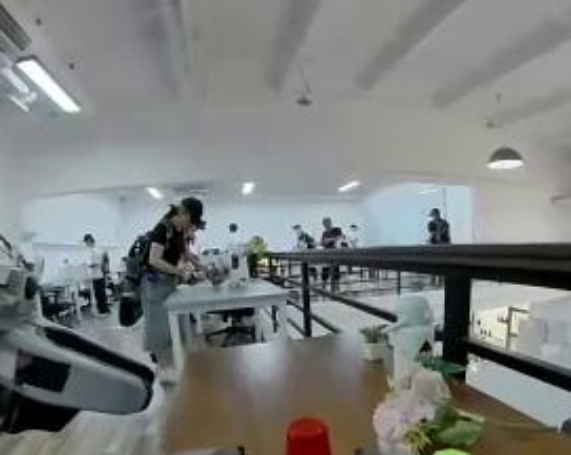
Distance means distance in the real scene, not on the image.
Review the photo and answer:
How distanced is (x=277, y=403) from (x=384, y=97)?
5007 mm

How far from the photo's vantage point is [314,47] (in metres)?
3.837

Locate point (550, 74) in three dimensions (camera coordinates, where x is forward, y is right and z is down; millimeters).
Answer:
(3554, 3560, -2287)

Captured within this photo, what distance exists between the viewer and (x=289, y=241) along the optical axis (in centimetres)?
513.3

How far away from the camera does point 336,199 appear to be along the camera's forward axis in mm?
5224

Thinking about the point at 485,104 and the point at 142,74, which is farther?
the point at 485,104

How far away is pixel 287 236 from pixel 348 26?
3060mm

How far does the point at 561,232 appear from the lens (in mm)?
4758

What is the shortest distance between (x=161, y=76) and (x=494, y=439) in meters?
4.733

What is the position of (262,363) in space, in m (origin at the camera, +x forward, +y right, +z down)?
(0.781, -0.064, 0.353)

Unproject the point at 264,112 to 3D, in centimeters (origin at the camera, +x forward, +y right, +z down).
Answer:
(452.5, -29.8, -162.5)

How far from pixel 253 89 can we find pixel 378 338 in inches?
173.96

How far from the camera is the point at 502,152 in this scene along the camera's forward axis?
12.920 feet

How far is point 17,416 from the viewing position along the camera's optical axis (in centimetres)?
16.2

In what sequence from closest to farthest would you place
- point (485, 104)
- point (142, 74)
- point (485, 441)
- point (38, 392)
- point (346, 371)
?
point (38, 392)
point (485, 441)
point (346, 371)
point (142, 74)
point (485, 104)

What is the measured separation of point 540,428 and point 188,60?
433.6cm

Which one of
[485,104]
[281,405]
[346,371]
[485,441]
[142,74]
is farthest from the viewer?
[485,104]

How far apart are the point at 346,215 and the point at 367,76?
7.008 ft

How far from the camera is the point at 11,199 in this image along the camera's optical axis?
386.2 cm

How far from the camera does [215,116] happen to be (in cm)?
443.5

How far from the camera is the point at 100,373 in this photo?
165mm

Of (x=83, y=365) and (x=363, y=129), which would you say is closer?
(x=83, y=365)
